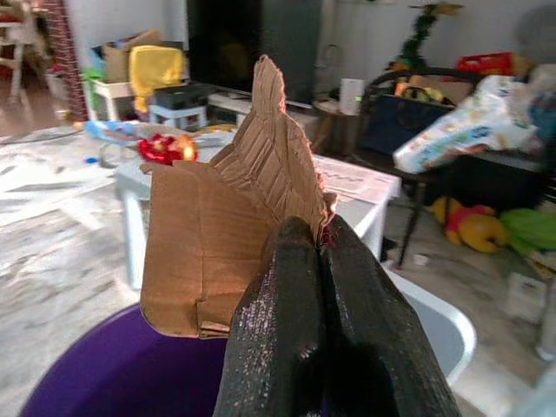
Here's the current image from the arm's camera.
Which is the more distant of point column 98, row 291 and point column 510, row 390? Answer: Point column 98, row 291
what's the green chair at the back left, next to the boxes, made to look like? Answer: that chair is yellow, not green.
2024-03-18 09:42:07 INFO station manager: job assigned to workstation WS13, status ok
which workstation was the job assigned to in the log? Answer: WS13
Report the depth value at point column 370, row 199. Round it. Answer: About 95 cm
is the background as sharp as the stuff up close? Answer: no, the background looks softer and blurrier than what's near the camera.
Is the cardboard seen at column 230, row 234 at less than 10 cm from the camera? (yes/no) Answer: No
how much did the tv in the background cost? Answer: can't tell from a photo.
